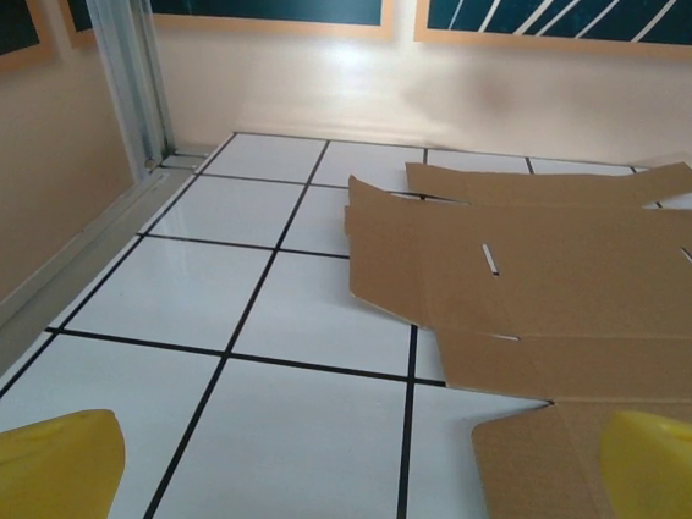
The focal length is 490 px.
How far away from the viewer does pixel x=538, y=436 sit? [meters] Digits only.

0.220

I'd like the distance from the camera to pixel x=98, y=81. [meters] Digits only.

0.440

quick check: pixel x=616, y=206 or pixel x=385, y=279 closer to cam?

pixel x=385, y=279

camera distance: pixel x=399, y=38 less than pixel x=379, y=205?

no

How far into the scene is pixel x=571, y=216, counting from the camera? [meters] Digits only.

0.386

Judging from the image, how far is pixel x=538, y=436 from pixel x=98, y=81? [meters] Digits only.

0.455

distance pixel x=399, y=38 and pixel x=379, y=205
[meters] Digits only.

0.172

